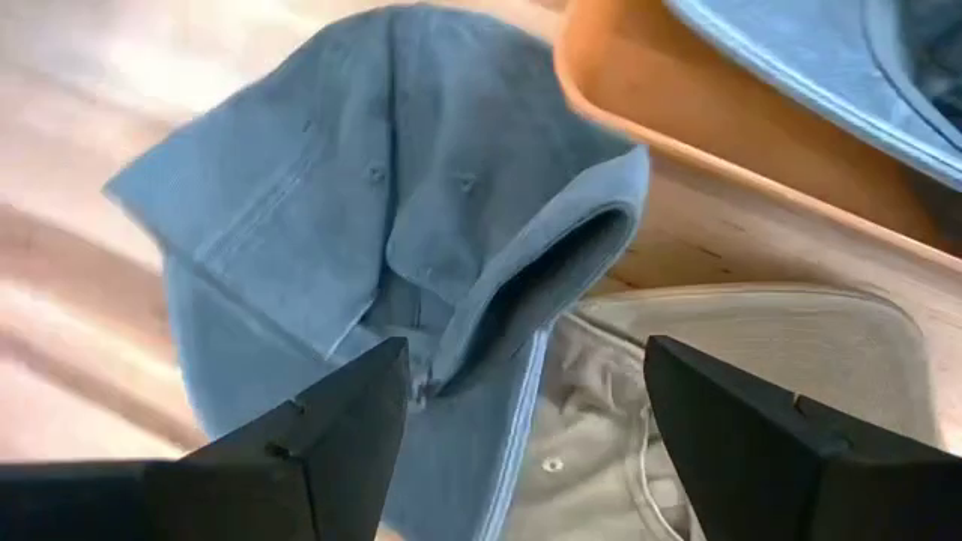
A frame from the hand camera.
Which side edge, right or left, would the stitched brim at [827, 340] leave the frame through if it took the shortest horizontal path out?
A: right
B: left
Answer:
A
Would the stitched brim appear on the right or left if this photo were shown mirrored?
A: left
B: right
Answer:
A
